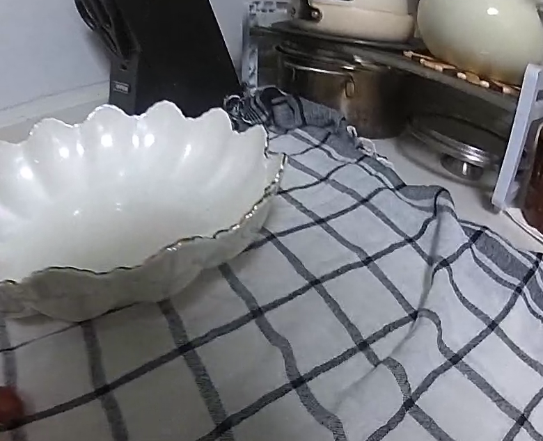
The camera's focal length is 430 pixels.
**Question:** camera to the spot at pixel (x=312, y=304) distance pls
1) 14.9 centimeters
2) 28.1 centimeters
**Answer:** 2)

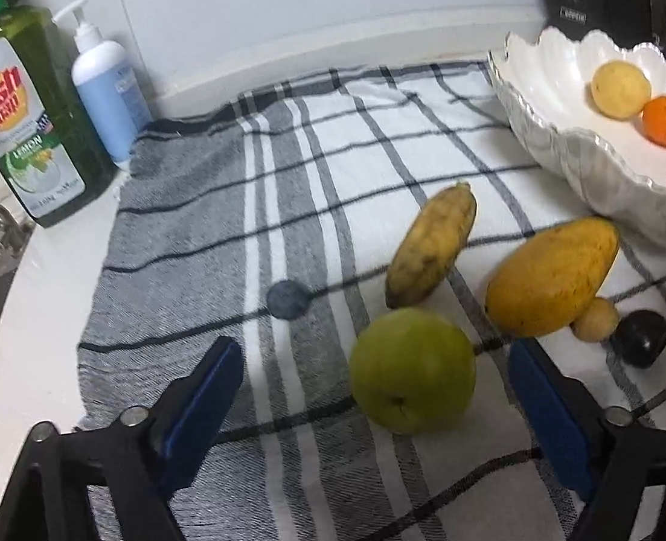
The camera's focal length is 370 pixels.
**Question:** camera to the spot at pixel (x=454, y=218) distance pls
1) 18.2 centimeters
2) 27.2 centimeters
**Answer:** 1)

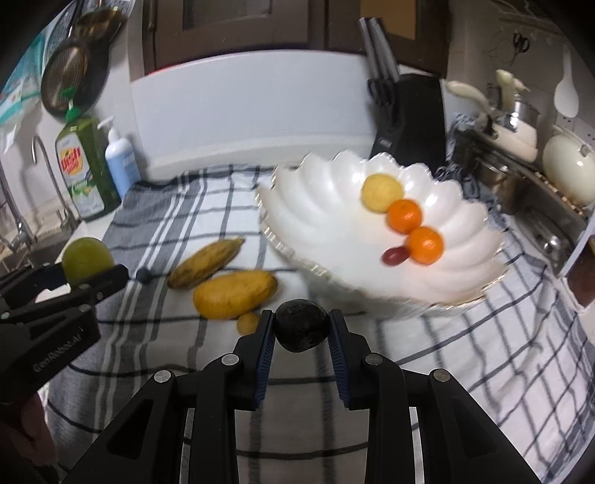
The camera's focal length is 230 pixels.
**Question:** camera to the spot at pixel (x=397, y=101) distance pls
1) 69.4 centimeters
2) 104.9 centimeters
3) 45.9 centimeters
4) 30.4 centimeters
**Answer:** 4)

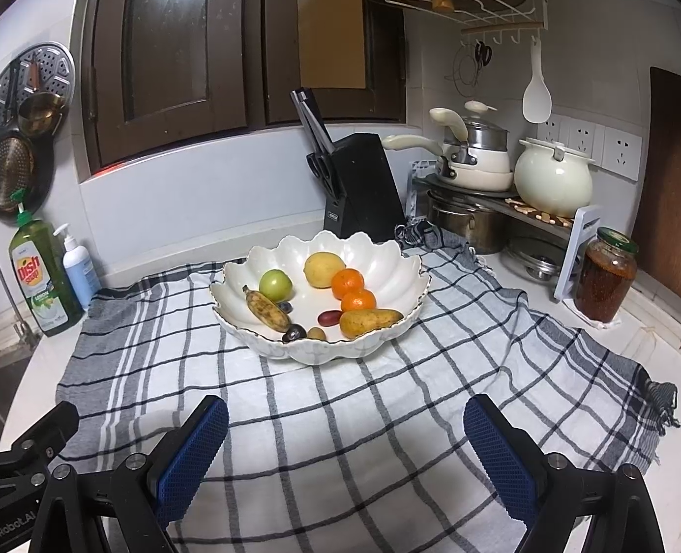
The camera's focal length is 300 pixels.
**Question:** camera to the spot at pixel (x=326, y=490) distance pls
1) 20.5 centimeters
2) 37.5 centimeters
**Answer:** 1)

